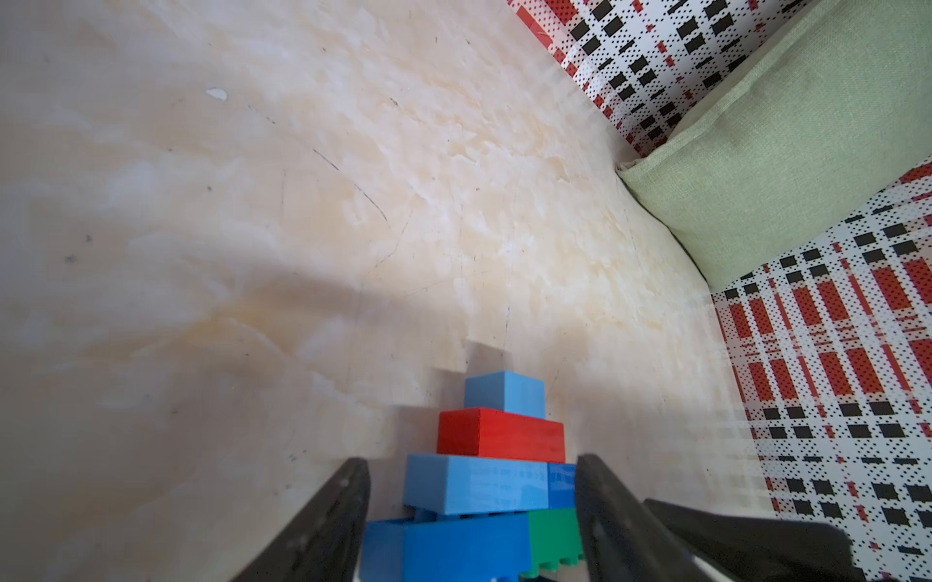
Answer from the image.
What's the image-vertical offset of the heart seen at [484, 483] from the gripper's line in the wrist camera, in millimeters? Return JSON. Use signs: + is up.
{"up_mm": -43}
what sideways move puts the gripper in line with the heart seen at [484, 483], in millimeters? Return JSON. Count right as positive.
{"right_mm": 6}
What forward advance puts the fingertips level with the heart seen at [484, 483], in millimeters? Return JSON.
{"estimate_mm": 26}
